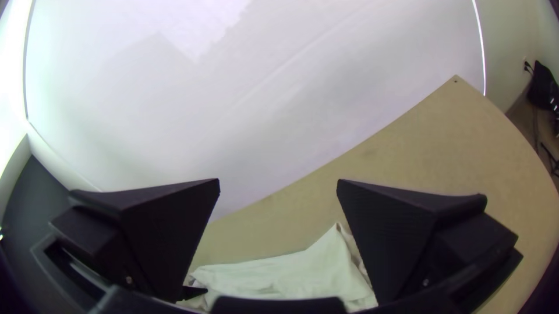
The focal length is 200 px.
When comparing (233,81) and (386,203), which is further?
(233,81)

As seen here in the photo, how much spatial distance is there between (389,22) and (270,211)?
1.872 feet

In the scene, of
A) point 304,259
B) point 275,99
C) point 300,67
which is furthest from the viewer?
point 275,99

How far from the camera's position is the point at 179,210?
0.066 metres

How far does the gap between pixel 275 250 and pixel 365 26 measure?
563mm

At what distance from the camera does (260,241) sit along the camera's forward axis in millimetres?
471

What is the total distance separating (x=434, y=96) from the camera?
0.362 meters

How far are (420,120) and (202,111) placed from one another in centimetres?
53.7

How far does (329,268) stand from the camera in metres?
0.313

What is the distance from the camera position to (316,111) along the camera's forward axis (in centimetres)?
51.5

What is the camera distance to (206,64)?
1.396 ft

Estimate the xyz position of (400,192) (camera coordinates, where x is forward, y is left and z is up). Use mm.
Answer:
(62, -45, -22)

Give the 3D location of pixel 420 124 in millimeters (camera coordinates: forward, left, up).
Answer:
(361, -307, 20)

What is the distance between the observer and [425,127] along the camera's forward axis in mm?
346

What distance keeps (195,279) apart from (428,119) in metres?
0.847

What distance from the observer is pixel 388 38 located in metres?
0.388

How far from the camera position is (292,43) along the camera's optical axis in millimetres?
404

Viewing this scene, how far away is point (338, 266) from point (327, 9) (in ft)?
1.697

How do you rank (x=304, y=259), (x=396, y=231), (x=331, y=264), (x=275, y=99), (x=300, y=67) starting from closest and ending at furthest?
(x=396, y=231) < (x=331, y=264) < (x=304, y=259) < (x=300, y=67) < (x=275, y=99)

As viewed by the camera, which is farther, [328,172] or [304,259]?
[328,172]

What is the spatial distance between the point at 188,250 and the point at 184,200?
24 mm

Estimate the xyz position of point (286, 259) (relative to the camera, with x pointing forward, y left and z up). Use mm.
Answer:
(388, -15, -284)

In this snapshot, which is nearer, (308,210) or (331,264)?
(331,264)
